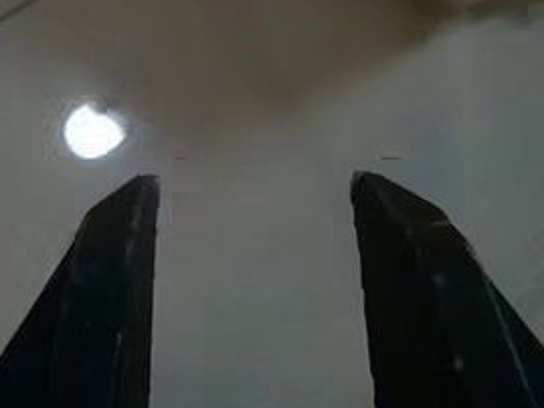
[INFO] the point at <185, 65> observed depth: 79.3 cm
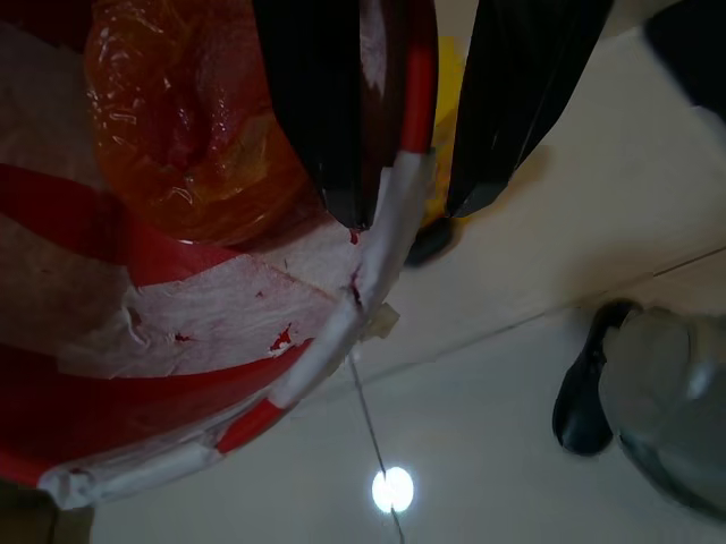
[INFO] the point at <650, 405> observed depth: 24.7 cm
